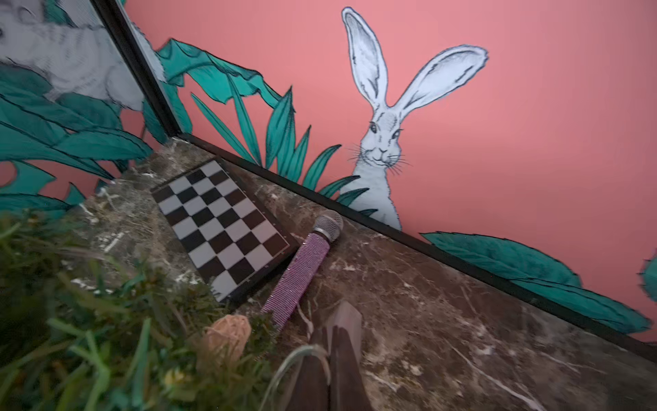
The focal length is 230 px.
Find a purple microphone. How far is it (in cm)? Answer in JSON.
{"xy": [281, 303], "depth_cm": 32.6}
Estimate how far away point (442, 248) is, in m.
0.444
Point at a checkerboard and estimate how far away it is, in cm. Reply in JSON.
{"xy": [236, 241], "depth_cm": 38.0}
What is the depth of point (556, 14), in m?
0.199
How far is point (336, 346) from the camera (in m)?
0.080
